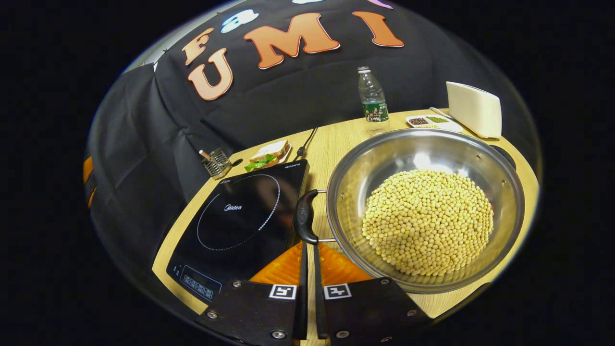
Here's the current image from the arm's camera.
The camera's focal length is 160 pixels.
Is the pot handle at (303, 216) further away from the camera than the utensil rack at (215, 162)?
no

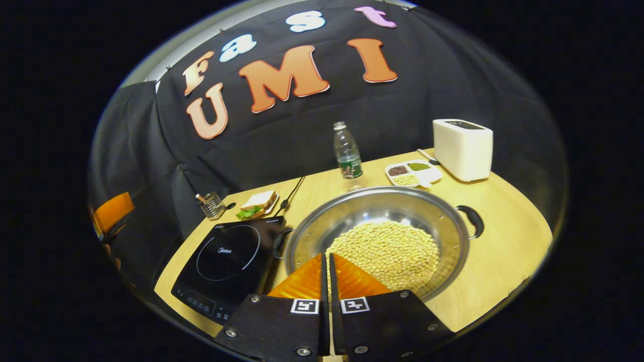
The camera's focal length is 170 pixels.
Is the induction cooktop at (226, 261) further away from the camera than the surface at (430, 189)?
no

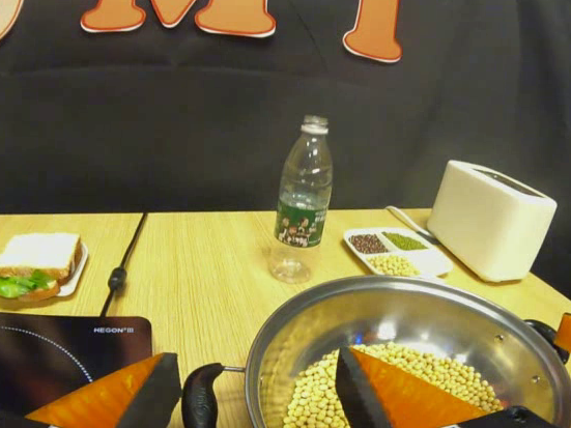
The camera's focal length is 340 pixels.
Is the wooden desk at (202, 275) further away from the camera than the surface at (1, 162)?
no

